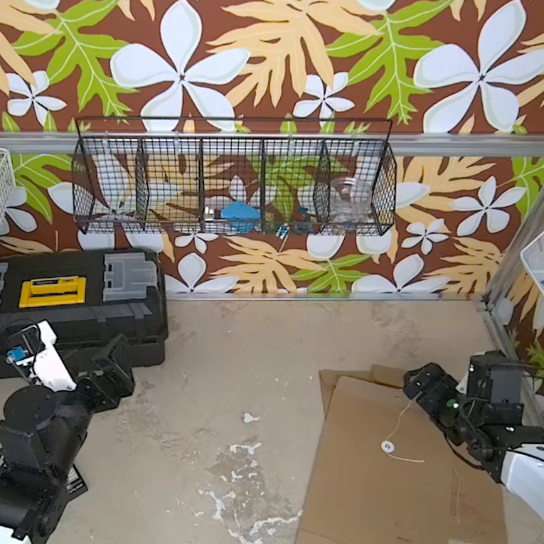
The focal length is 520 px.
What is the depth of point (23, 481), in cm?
58.7
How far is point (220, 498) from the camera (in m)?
0.925
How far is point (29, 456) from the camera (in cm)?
53.8
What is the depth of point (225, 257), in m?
1.185
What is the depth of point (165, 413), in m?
1.035
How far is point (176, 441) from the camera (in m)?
0.998
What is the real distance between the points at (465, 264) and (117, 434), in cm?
86.7
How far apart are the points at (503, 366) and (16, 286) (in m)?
0.836
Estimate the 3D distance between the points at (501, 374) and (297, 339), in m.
0.527
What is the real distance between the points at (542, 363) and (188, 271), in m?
0.794
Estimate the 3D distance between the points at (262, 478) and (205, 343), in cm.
33.7
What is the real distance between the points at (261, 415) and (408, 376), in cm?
29.5
